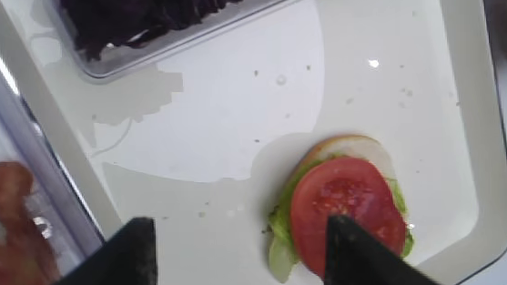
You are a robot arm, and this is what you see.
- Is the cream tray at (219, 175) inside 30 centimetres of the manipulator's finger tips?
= yes
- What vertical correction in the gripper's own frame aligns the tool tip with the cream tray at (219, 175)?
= down: 4.2 centimetres
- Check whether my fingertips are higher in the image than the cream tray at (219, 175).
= no
